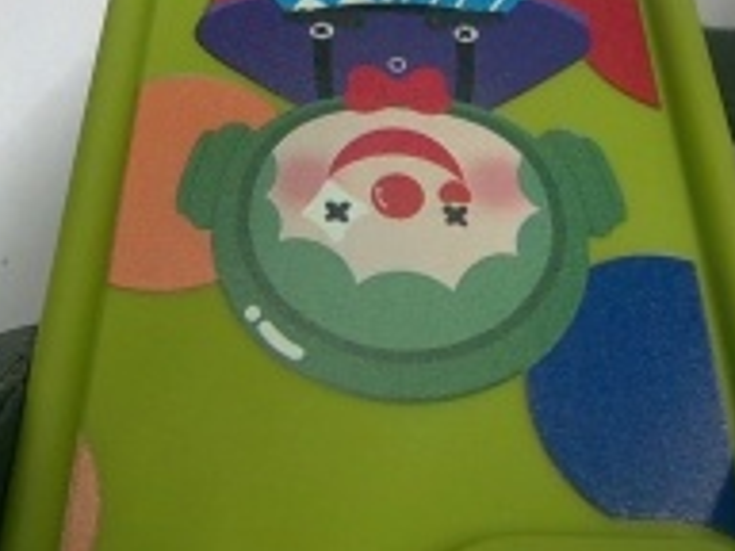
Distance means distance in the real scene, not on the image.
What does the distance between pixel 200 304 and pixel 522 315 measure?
3.1 cm

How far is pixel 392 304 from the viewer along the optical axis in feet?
0.262

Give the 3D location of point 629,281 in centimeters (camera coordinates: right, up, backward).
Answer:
(2.5, -0.1, -8.3)

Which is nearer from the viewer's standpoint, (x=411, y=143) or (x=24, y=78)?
(x=411, y=143)

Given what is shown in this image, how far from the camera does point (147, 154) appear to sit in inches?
3.45

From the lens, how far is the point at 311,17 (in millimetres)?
98

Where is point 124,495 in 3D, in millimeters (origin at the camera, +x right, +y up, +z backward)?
(-21, -19, -70)

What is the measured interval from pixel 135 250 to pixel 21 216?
4.24 inches

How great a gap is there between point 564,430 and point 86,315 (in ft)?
0.149

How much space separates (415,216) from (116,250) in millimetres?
30

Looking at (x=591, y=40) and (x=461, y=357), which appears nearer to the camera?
(x=461, y=357)

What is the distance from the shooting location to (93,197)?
0.083 m

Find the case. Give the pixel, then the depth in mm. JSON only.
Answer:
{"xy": [403, 361], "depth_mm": 77}

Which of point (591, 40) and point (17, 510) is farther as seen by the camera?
point (591, 40)

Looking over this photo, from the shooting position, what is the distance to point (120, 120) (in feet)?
0.290

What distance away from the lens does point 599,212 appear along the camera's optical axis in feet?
0.283

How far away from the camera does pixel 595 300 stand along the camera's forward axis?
0.081 m

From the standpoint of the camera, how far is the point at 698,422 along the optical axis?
0.076 m
